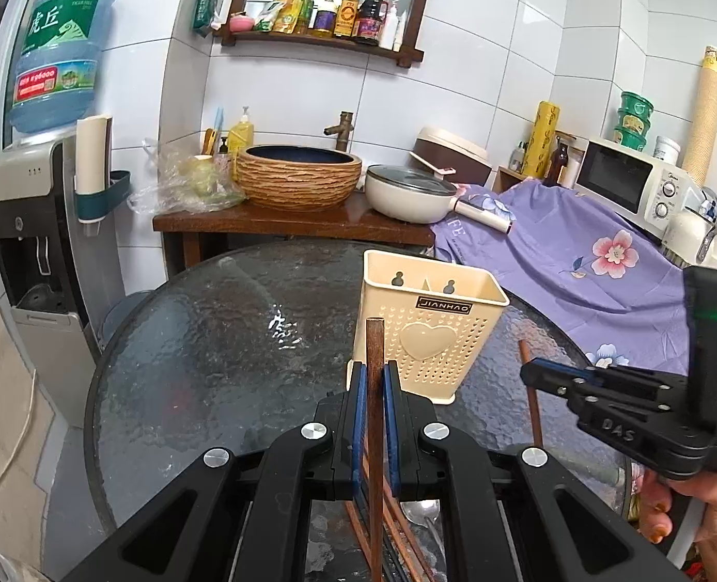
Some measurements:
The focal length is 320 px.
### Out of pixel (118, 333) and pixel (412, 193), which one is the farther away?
Of the pair pixel (118, 333) and pixel (412, 193), the one farther out is pixel (412, 193).

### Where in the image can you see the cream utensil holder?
(429, 339)

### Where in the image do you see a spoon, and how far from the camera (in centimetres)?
(421, 512), 23.9 cm

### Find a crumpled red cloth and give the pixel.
I don't see any crumpled red cloth in this image.

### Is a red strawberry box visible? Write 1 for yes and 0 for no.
0

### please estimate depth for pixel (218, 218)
From where the picture was taken, pixel (218, 218) is about 74.5 cm away.

